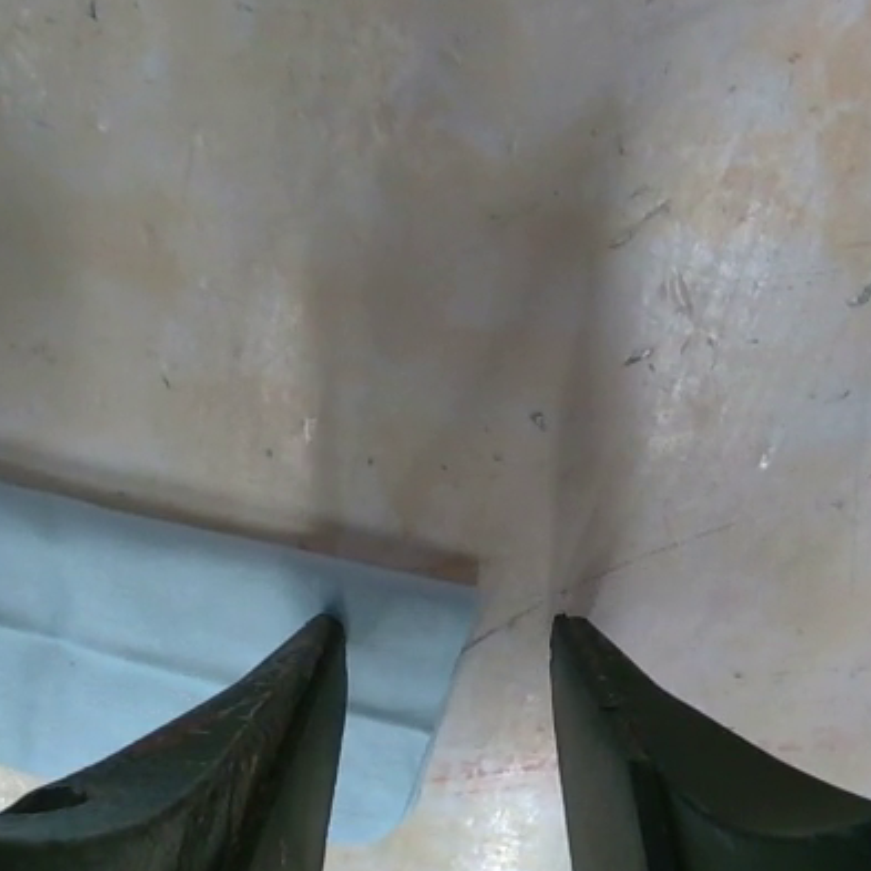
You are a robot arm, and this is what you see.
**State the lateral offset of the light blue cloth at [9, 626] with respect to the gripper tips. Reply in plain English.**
The sideways correction needed to align the end effector with the light blue cloth at [9, 626] is 79 mm left.

